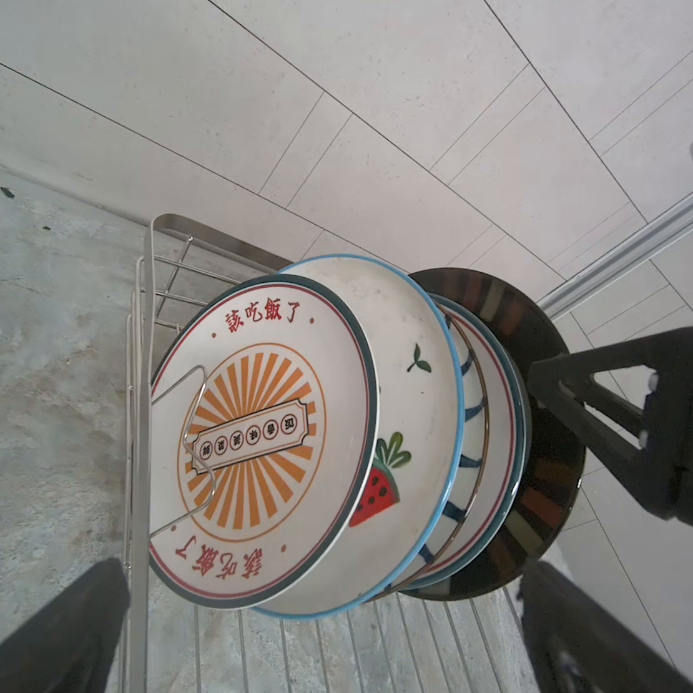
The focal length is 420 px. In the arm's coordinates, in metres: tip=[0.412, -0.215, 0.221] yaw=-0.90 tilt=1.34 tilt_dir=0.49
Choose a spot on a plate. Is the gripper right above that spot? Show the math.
Plate: at (281, 423)
Spot straight below the gripper: below the image
Offset right in the image ~ 0.042 m
Offset up in the image ~ 0.114 m
Image right, in the arm's axes = (cos(yaw), sin(yaw)) = (cos(-0.90), sin(-0.90)) = (0.622, -0.783)
Image up, in the arm's axes = (-sin(yaw), cos(yaw)) = (0.783, 0.622)
Move = offset right * image right + offset up * image up = 0.042 * (0.622, -0.783) + 0.114 * (0.783, 0.622) = (0.115, 0.038) m
New position = tip + move = (0.412, -0.215) + (0.115, 0.038) = (0.527, -0.177) m
Distance to move = sqrt(0.115**2 + 0.038**2) = 0.121 m
Lined up (within 0.02 m)? 0.121 >= 0.02, so no
